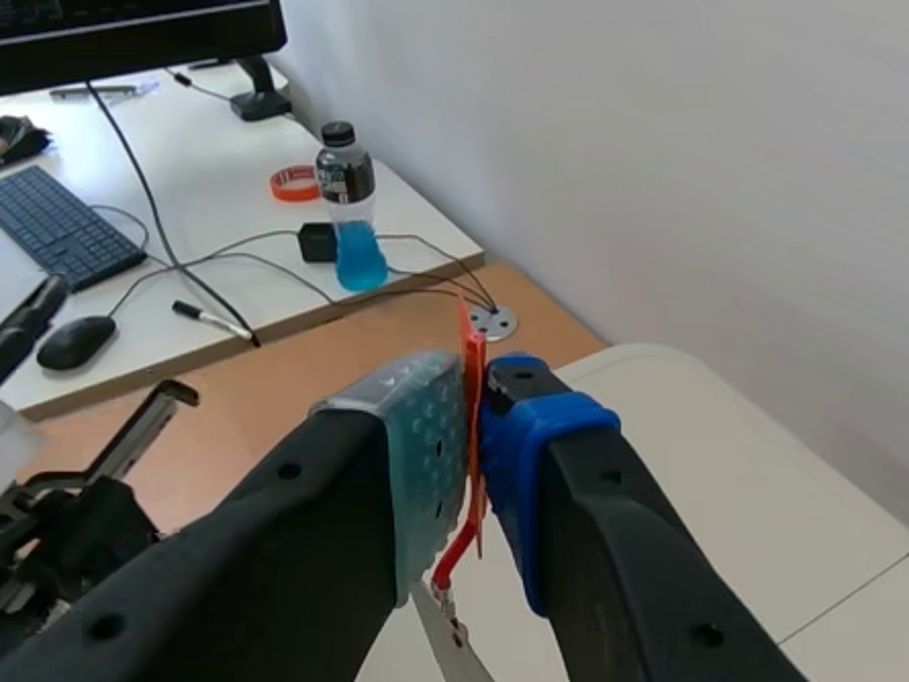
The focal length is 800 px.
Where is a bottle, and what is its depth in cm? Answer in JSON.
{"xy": [346, 176], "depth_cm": 97.6}
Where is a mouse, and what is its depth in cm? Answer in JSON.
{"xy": [74, 344], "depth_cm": 95.9}
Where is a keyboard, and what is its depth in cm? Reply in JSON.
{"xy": [33, 207], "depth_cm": 123.1}
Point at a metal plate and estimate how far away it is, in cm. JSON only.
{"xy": [505, 313], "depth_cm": 105.6}
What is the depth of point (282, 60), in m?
1.686
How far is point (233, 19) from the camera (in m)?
1.267
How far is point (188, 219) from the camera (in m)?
1.221
